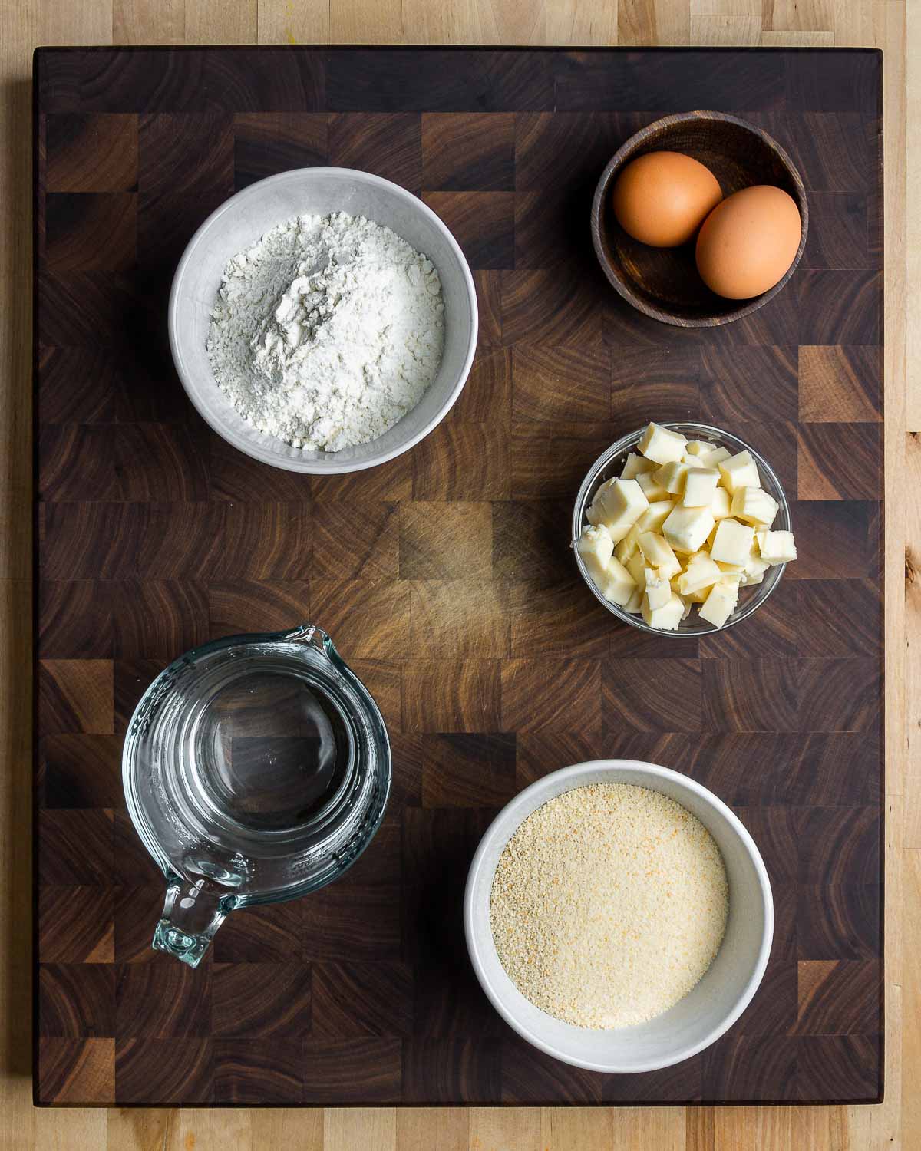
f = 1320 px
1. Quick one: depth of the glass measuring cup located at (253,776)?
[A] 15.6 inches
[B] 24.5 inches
B
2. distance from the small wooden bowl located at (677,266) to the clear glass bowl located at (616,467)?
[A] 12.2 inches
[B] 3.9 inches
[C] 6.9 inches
B
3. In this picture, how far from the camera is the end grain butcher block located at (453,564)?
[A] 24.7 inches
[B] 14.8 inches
A
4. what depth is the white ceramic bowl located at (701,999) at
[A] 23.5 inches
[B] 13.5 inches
A
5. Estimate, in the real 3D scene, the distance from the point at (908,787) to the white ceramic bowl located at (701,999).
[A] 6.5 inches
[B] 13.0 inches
A
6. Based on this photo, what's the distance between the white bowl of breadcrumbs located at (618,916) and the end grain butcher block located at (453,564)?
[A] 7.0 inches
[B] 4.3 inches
A
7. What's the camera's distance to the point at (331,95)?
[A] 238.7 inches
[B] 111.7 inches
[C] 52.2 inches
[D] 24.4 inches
D
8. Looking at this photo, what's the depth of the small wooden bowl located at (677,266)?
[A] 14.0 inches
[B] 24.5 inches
B
